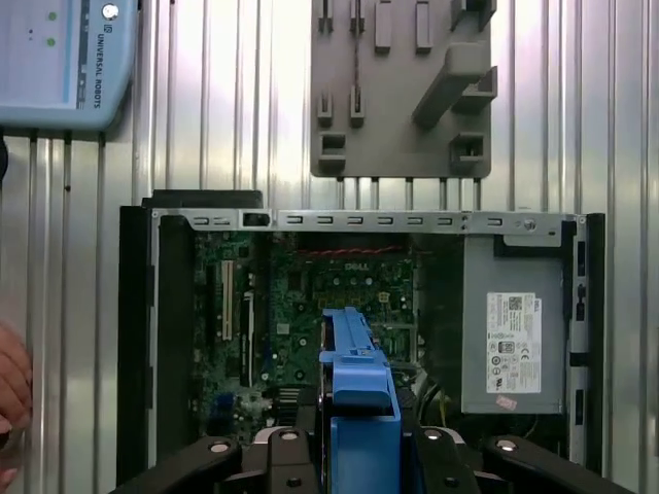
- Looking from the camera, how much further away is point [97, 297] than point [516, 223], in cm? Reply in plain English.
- The front-to-back separation from point [516, 223] back to point [97, 297] is 17.0 centimetres.
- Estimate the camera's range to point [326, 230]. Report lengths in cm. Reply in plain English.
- Along the camera's viewing axis, point [326, 230] is 29.9 centimetres out.
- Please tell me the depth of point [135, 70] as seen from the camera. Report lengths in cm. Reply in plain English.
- The camera is separated from point [135, 70] by 47.9 centimetres.
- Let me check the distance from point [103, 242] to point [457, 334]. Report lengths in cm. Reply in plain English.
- Point [103, 242] and point [457, 334] sit about 40.2 centimetres from each other.
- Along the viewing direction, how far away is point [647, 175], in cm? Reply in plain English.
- The distance between the camera and point [647, 175] comes out to 47.9 centimetres.
